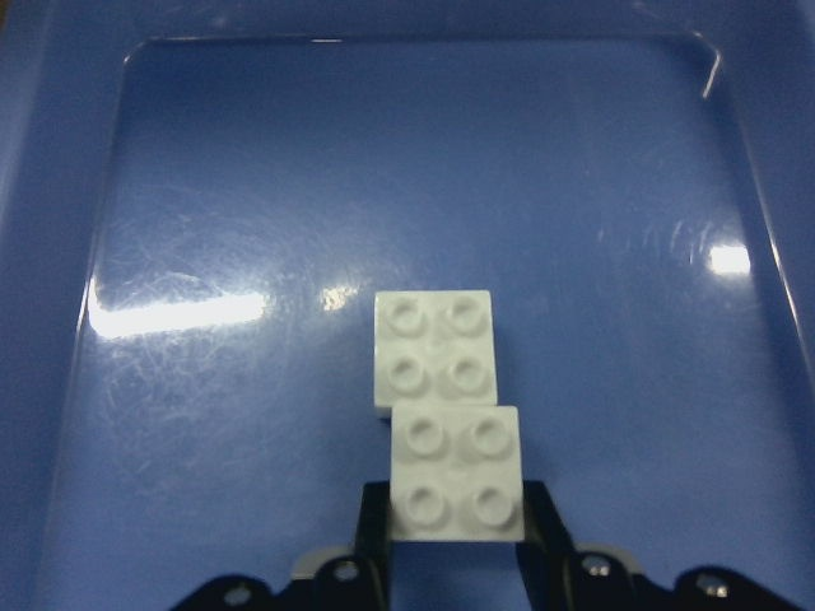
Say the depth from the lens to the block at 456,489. 140 mm.
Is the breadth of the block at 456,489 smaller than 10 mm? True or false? False.
